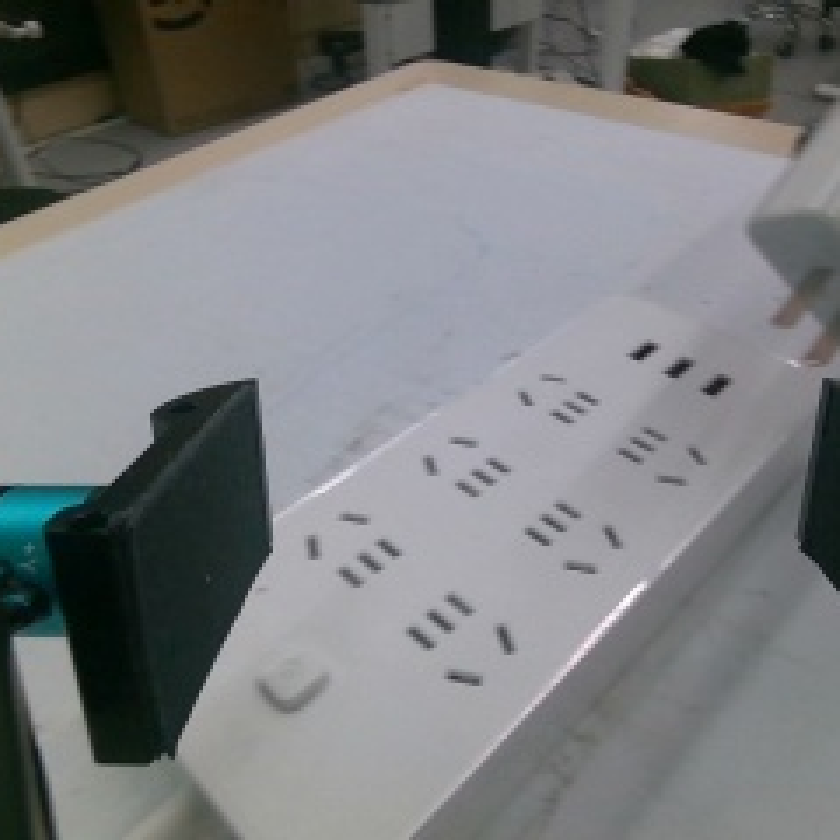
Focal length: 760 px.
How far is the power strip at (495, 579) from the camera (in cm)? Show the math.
Real size ≈ 8.9 cm
Opposite edges: (365, 464), (611, 681)
Apparent size = √((611 − 365)² + (681 − 464)²) = 328 px
Distance from the camera = focal length × real size / apparent size = 760 × 8.9 / 328 = 20.6 cm
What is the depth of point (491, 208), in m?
0.420
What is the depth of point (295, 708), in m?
0.162
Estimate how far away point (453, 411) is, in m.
0.238
